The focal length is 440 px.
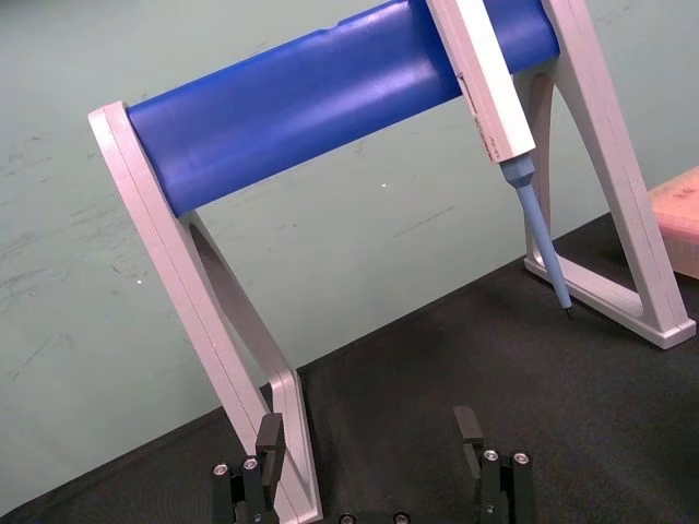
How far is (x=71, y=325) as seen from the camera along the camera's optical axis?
633mm

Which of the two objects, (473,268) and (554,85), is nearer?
(554,85)

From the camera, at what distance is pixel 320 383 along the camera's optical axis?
386 mm

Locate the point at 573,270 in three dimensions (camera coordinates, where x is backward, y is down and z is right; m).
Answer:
(-0.355, 0.007, 0.182)

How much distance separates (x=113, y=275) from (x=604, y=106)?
0.625 meters

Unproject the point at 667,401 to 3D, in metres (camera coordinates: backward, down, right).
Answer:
(-0.241, 0.078, 0.177)

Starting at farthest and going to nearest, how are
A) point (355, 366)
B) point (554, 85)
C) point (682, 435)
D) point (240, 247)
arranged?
point (240, 247)
point (355, 366)
point (554, 85)
point (682, 435)

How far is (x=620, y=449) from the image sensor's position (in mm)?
227

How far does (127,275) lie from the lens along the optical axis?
622mm

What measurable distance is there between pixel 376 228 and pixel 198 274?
447 mm

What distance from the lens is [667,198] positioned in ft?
1.066

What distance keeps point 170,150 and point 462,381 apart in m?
0.253

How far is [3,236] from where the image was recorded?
1.900ft

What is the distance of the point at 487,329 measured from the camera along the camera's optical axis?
35.9 centimetres

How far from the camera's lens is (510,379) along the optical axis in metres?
0.301

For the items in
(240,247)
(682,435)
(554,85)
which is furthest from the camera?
(240,247)

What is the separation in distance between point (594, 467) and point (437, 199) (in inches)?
20.03

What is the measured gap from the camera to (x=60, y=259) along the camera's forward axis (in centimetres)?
60.1

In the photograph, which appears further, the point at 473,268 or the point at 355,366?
the point at 473,268

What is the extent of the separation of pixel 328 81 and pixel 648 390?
0.263 meters

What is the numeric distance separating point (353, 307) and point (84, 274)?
39.9cm

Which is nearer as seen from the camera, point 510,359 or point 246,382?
point 246,382

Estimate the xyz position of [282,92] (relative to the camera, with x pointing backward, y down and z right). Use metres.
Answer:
(-0.259, -0.102, -0.042)
